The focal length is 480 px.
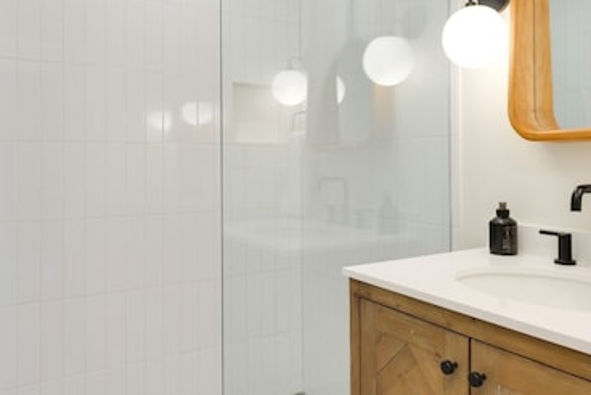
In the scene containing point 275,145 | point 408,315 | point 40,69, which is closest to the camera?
point 408,315

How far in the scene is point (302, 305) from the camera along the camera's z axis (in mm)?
1641

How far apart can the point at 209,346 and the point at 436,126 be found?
143cm

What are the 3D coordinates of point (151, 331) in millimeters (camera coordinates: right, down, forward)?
(-626, 579, 2180)

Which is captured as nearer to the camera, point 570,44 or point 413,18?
point 570,44

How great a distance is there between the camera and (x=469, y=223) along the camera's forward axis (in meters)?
1.71

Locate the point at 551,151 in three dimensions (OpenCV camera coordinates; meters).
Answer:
(0.76, -0.14, 1.42)

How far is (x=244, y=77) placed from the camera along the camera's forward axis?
146 centimetres

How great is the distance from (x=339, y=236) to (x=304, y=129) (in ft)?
1.28

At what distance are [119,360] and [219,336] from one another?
0.44 meters

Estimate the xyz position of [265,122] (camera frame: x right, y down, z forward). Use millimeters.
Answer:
(-92, -235, 1495)

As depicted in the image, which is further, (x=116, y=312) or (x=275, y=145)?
(x=116, y=312)

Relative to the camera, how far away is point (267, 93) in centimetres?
148

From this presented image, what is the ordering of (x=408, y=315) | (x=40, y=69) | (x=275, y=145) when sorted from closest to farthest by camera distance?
(x=408, y=315) → (x=275, y=145) → (x=40, y=69)

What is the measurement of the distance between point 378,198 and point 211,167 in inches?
35.4

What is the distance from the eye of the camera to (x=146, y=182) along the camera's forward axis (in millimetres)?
2124

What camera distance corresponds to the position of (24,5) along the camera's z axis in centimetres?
185

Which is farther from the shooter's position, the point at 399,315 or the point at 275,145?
the point at 275,145

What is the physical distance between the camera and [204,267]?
89.6 inches

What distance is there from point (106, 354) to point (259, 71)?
54.9 inches

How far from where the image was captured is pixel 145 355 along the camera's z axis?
7.13ft

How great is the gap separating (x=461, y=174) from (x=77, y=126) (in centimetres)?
152

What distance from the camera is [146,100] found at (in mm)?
2098
